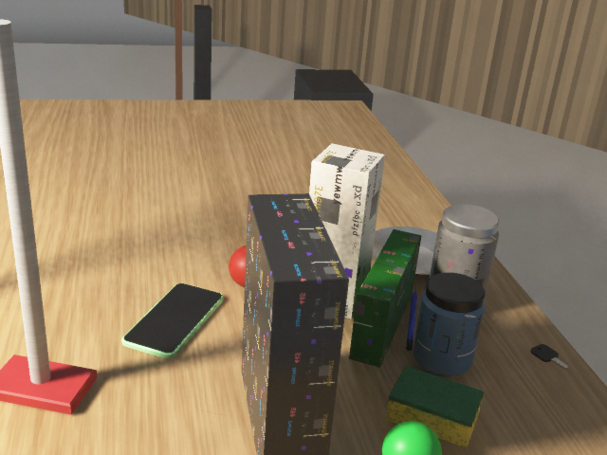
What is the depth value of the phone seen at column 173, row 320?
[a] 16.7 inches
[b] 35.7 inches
b
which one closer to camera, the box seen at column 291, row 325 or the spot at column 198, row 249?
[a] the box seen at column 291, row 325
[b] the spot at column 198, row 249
a
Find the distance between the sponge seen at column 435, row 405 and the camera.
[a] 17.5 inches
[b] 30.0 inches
b
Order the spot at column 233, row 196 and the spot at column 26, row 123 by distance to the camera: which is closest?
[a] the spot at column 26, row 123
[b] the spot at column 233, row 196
b
